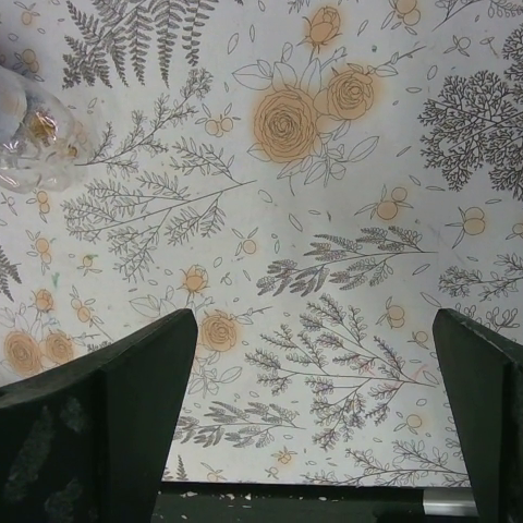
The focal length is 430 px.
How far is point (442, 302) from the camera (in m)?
0.242
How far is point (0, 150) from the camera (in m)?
0.240
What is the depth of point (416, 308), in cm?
24.7
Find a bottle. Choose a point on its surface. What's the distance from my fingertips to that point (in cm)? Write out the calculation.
Where the fingertips would meet: pixel (312, 322), depth ≈ 14.9 cm
Bottle: pixel (25, 141), depth ≈ 24.1 cm
Ahead = object depth − fingertip depth = 24.1 − 14.9 = 9.2 cm
Right of the fingertips ≈ -16.5 cm
Down from the fingertips ≈ -9.1 cm
Distance = √(ahead² + right² + down²) = √(9.2² + (-16.5)² + (-9.1)²) = 21.0 cm
